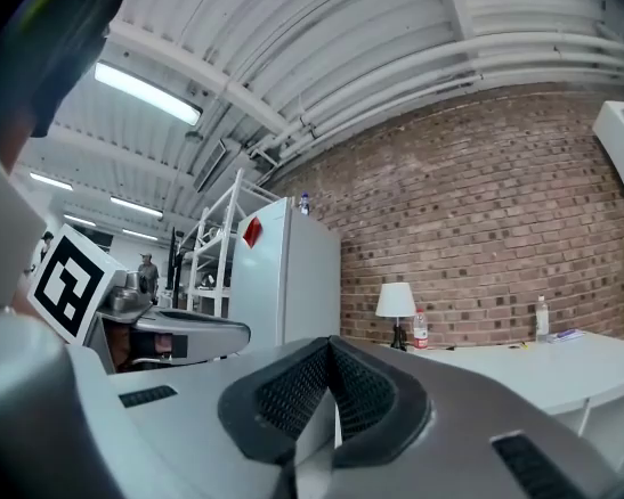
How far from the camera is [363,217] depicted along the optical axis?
4.006 ft

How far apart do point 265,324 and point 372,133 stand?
1.682 metres

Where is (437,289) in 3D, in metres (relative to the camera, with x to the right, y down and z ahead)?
(0.683, 0.222, 0.795)

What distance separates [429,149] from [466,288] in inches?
37.75

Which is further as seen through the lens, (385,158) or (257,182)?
(257,182)

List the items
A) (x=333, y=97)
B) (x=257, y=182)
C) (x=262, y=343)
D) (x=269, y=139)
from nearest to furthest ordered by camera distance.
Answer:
(x=262, y=343) → (x=333, y=97) → (x=269, y=139) → (x=257, y=182)

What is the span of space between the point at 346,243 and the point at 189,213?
4.253 meters

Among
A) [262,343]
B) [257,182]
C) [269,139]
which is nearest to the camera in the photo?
[262,343]

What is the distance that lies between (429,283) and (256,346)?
3.205 ft

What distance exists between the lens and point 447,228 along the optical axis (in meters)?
0.820

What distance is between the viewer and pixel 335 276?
1126 millimetres

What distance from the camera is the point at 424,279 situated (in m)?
0.854

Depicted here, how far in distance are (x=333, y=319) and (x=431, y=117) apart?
5.522 ft

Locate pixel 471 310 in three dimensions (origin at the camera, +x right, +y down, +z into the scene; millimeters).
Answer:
(811, 313, 648)

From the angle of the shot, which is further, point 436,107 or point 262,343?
point 436,107

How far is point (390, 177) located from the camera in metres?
1.133

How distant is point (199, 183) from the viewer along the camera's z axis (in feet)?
7.791

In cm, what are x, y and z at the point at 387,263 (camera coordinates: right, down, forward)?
(47.3, 9.0, 102.7)

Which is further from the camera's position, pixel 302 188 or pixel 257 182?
pixel 257 182

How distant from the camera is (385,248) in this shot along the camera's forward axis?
3.472 ft

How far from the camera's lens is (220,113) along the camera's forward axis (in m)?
1.576

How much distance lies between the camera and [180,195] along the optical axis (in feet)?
10.124

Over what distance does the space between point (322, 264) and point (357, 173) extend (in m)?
0.851
